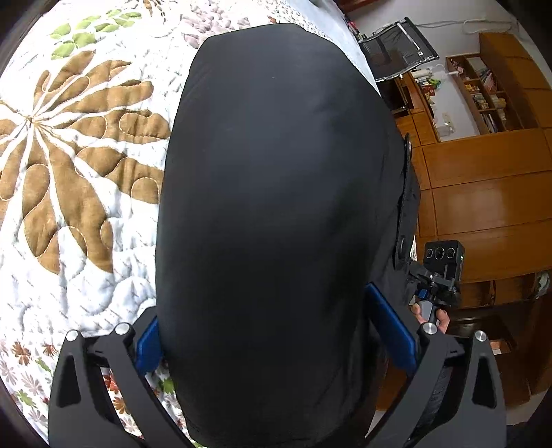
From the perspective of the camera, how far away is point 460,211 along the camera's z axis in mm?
1220

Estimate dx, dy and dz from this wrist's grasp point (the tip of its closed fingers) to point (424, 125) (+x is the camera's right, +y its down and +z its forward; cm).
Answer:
(129.9, -93.9, 125.5)

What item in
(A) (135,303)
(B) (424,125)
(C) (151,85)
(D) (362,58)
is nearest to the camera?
(A) (135,303)

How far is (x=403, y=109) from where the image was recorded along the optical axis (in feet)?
4.261

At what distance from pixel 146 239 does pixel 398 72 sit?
59.33 inches

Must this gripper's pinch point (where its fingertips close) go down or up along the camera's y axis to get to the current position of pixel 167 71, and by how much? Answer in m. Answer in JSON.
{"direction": "up", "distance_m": 0.238}

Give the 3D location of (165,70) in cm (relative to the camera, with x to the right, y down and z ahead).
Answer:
(-14.6, -20.2, 18.8)

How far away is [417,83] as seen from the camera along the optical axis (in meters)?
1.411

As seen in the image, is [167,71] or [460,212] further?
[460,212]

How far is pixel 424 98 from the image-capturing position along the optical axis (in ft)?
4.633

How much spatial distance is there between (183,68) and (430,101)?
2.884m

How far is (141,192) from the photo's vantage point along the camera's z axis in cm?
16.9

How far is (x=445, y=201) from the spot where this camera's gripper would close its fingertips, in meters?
1.804

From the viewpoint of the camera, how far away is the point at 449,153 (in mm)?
1254

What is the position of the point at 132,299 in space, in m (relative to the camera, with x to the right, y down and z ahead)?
(-0.128, 0.064, 0.146)

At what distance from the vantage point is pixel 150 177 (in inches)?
7.08

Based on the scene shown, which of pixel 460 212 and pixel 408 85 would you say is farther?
pixel 408 85

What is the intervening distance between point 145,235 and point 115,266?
4.2cm

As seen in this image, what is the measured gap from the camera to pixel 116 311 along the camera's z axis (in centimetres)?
13.1

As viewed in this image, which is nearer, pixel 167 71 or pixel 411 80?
pixel 167 71

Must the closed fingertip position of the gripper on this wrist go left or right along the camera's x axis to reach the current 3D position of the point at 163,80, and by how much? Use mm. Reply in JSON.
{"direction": "left", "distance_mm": 143}

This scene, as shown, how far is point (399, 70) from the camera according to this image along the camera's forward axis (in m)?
0.891

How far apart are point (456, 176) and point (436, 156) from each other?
242 millimetres

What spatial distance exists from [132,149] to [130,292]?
0.448 ft

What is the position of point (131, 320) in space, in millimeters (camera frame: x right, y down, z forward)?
(-130, 82, 140)

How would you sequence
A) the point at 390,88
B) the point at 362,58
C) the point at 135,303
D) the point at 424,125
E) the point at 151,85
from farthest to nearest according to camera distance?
the point at 424,125 > the point at 390,88 > the point at 362,58 > the point at 151,85 > the point at 135,303

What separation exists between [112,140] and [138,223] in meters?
0.088
